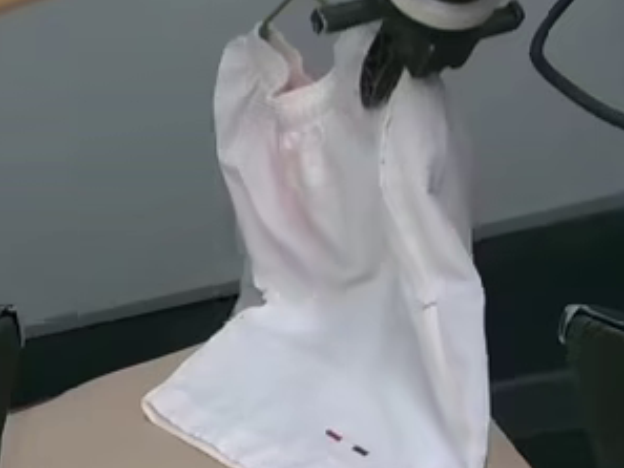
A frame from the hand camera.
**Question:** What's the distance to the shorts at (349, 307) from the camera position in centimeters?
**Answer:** 60.4

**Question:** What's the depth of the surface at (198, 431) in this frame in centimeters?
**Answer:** 53.3

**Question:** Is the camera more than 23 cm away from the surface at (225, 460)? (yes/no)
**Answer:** Yes.

